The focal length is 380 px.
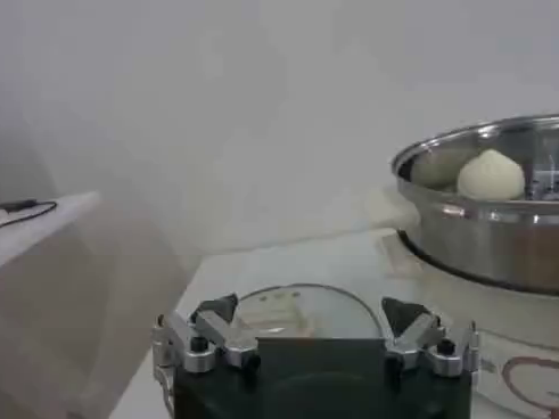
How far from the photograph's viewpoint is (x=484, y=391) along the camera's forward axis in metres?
0.355

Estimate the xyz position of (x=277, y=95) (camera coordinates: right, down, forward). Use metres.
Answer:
(-0.003, -0.214, 0.704)

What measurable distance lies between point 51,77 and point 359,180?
641 mm

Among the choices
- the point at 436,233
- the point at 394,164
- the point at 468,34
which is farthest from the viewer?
the point at 468,34

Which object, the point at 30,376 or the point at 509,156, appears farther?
the point at 30,376

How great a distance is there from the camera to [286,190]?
0.773 m

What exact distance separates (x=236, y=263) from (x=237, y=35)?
43.6 centimetres

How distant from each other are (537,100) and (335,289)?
48.3 centimetres

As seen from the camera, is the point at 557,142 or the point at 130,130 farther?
the point at 130,130

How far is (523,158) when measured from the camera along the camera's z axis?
1.488ft

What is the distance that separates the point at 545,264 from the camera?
0.256 metres

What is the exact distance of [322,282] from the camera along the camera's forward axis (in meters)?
0.634

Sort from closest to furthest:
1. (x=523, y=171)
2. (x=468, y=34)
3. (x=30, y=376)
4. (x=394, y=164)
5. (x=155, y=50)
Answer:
(x=394, y=164), (x=523, y=171), (x=468, y=34), (x=155, y=50), (x=30, y=376)

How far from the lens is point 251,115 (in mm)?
726

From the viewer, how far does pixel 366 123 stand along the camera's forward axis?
2.290 feet

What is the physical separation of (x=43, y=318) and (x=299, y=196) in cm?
77.3

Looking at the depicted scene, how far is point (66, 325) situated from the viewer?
39.73 inches

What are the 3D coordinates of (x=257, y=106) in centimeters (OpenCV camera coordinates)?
(-4.0, -19.6, 71.8)

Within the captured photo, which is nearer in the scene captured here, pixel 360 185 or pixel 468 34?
pixel 468 34

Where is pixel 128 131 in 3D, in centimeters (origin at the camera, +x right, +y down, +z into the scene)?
(-30.8, -15.9, 77.5)

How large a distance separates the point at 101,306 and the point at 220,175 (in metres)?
0.492

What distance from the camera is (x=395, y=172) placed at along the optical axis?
1.264ft

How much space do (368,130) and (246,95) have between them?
0.785ft
